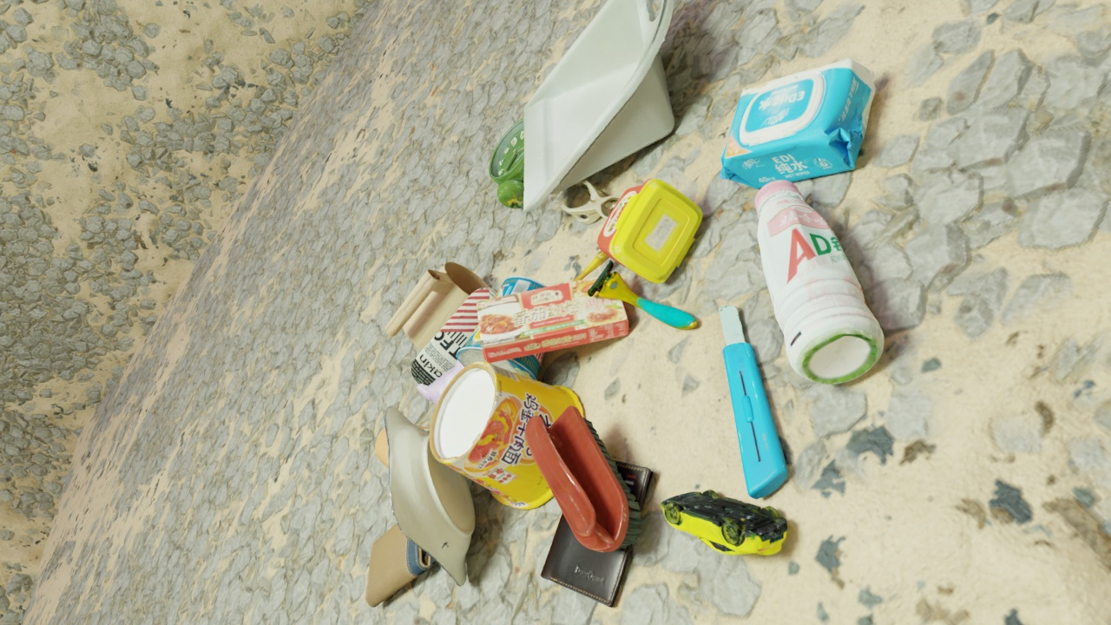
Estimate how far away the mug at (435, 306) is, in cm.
104.4
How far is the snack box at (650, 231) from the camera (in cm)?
81.7
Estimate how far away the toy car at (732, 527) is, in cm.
60.5
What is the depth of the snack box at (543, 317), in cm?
83.8
